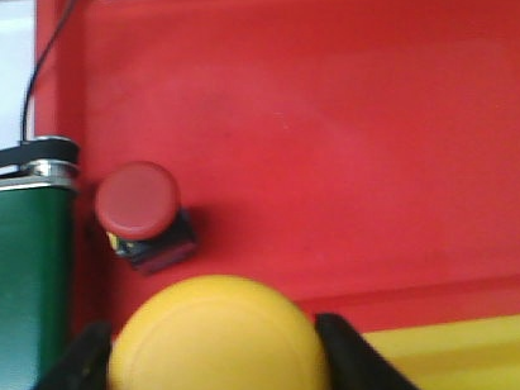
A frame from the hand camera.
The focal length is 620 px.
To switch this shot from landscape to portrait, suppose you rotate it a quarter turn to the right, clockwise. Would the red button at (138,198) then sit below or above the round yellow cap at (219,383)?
above
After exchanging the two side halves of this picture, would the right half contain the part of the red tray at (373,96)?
no
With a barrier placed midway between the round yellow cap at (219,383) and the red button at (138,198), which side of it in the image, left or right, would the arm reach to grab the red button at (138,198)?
left
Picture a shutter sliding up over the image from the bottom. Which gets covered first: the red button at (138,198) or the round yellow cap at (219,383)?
the round yellow cap
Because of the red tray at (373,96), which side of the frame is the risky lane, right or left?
right
